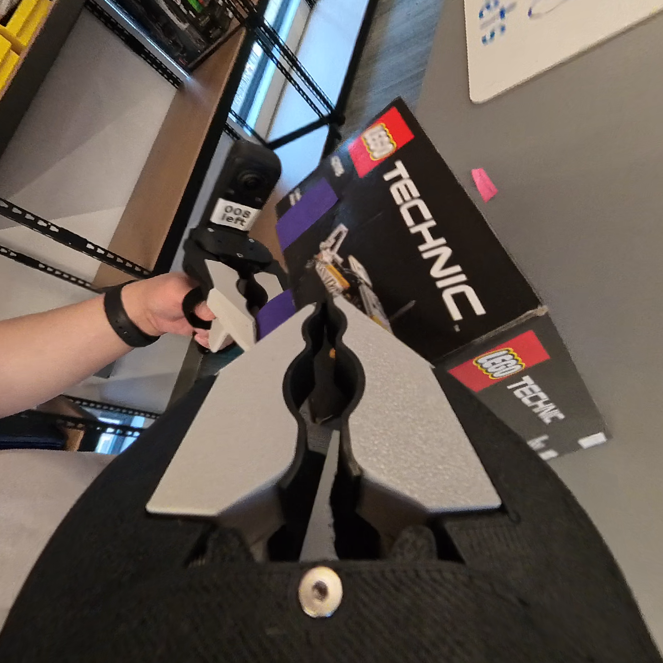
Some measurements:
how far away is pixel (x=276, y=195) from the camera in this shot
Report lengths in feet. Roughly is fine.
7 feet
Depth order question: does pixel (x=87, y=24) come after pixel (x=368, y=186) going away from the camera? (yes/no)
Yes
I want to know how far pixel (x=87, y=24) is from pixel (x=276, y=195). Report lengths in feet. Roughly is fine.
4 feet
